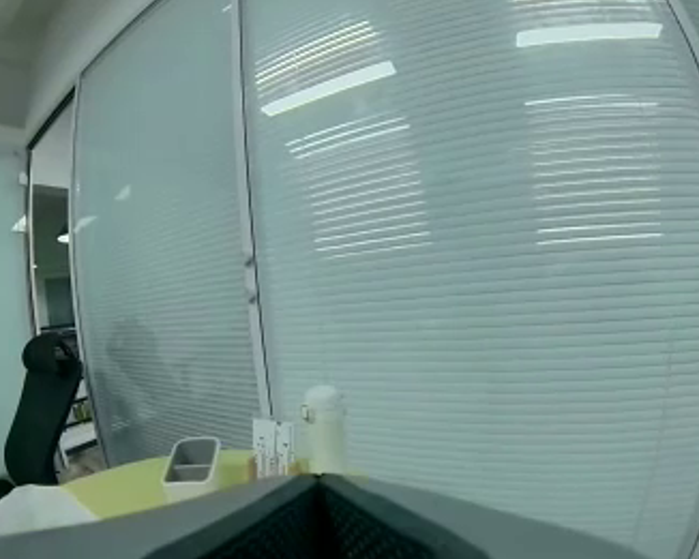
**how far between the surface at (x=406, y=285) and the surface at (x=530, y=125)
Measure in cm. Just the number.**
32.9

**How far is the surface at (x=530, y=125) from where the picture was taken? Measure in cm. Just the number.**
46.6

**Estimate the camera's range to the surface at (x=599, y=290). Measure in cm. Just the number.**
43.4

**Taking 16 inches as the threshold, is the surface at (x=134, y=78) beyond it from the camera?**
Yes.

